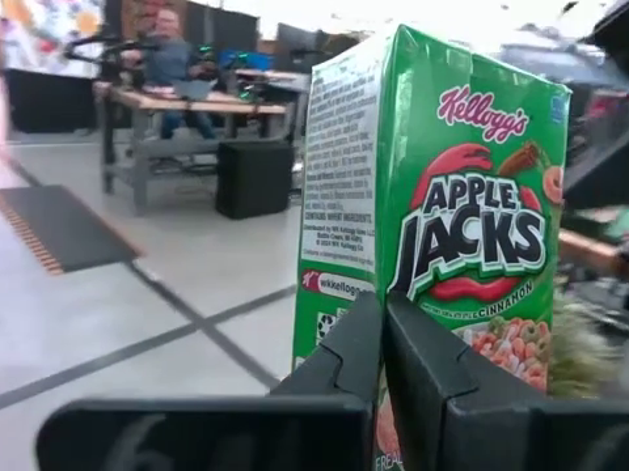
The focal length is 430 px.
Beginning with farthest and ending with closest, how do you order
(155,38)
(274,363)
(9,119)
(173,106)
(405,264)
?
(9,119), (155,38), (173,106), (274,363), (405,264)

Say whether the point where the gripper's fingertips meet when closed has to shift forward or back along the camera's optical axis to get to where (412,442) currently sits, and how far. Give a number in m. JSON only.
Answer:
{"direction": "back", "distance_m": 0.034}

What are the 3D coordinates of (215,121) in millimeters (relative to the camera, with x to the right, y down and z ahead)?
(-826, -968, 3660)

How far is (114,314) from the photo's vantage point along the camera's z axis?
205.3 cm

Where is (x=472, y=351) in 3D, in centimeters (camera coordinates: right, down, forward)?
(2.7, 2.0, 7.0)

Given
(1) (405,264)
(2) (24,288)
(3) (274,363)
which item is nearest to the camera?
(1) (405,264)

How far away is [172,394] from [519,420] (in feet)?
5.869

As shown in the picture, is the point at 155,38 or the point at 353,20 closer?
the point at 155,38

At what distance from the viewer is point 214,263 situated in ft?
8.705

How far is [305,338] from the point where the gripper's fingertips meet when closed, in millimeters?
32

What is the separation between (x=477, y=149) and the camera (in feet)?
0.374

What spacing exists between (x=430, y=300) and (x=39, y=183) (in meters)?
4.056

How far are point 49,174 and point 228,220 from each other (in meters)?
1.670

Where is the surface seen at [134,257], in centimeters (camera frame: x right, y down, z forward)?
(-106.1, 12.9, 259.4)

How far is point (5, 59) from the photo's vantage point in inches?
165.99

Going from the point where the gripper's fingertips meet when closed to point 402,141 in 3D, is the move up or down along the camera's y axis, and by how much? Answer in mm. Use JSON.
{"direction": "up", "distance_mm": 44}

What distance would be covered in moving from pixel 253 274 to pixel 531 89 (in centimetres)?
252.3

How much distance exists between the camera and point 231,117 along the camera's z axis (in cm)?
371.0

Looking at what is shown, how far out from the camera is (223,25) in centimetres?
380.2

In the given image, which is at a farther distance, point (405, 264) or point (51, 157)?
point (51, 157)

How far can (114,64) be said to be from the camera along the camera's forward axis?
10.783 feet

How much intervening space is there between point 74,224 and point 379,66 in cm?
322.2

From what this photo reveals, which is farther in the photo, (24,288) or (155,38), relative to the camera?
(155,38)

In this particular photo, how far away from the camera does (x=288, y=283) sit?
2.542 m

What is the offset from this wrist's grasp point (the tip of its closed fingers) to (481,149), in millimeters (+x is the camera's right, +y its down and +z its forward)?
(28, -44, 6)

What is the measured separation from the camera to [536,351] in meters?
0.121

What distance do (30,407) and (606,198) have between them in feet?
5.982
